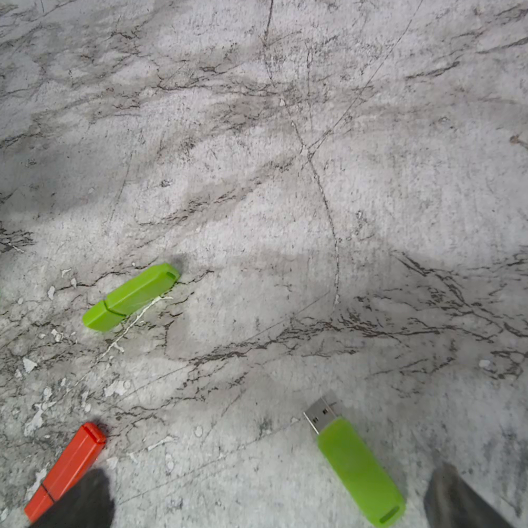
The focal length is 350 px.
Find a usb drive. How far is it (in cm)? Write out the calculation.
Position in the image: (368, 483)
Endpoints: (337, 474), (370, 451)
Apparent size = √((370 − 337)² + (474 − 451)²) = 40 px
Actual size ≈ 1.9 cm
Distance = focal length × actual size ÷ apparent size = 350 × 1.9 ÷ 40 = 16.6 cm
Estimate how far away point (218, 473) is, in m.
0.187
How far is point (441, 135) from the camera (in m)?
0.210
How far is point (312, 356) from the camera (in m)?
0.192
